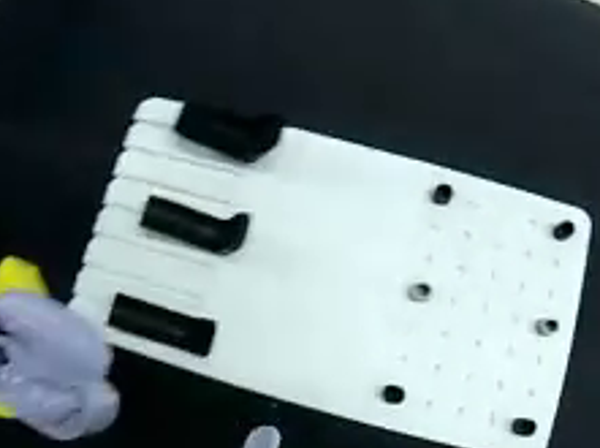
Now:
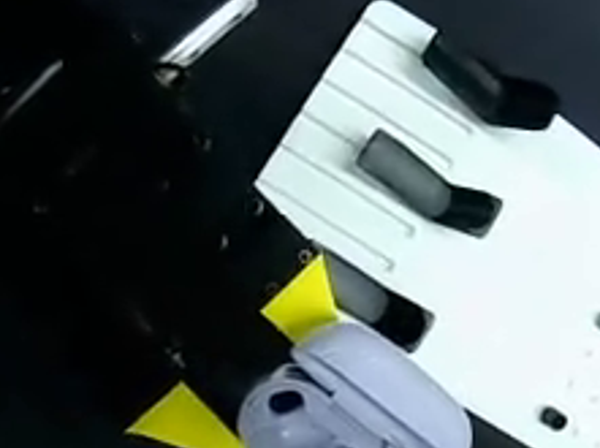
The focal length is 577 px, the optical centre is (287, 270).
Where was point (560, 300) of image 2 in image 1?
[359, 283]
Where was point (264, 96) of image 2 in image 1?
[79, 199]
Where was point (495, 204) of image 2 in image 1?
[247, 219]
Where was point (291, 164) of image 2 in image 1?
[105, 242]
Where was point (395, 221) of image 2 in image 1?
[190, 262]
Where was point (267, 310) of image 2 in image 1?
out of view
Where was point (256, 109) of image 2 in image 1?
[76, 210]
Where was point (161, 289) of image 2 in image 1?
out of view
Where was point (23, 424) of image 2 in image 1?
out of view
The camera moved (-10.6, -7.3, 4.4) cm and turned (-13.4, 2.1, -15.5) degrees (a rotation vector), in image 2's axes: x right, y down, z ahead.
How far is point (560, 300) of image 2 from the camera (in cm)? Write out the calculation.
Same point in image 1: (359, 283)
Lens distortion: too large to triangulate
Estimated depth ≈ 27.9 cm
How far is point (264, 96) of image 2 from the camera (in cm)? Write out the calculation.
Same point in image 1: (79, 199)
Lens distortion: too large to triangulate
Estimated depth ≈ 27.9 cm
